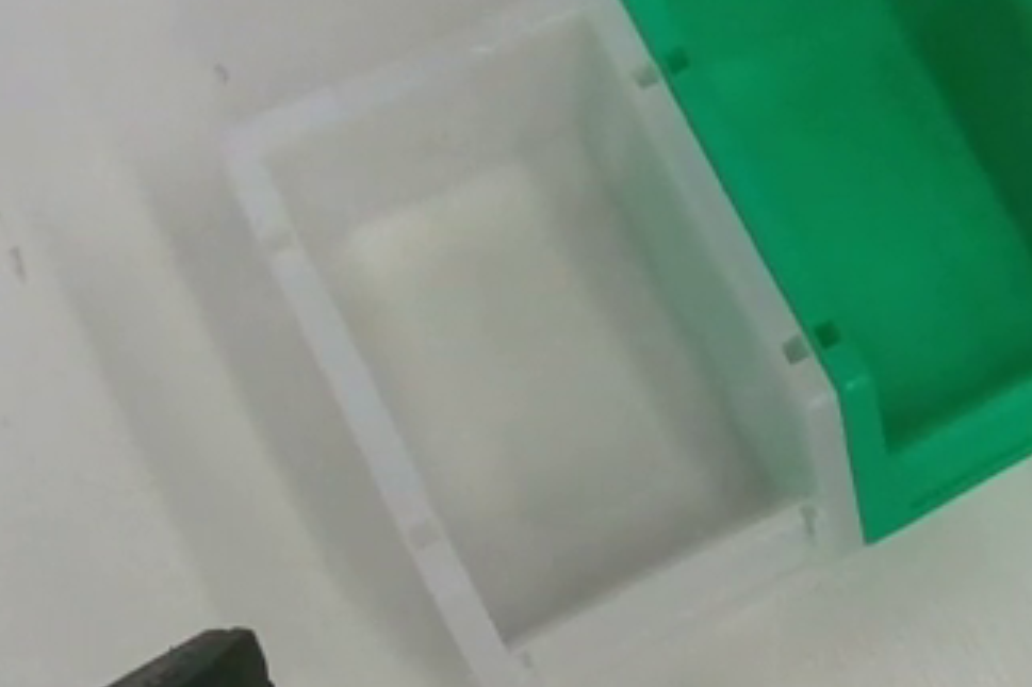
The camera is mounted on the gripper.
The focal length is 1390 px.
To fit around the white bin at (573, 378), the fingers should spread 11.9 cm.
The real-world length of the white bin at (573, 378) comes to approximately 17.7 cm.
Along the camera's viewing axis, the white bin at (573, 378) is 44.7 cm out.
